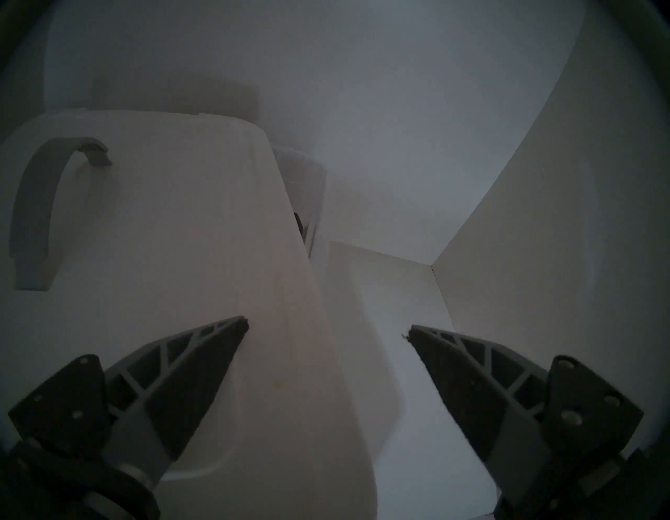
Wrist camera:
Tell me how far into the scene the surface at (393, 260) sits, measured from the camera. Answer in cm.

Around 62.1 cm

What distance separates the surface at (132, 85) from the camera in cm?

Around 36.7 cm

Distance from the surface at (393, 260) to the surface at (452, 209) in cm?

Around 17.8 cm

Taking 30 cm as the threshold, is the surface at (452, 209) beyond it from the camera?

Yes

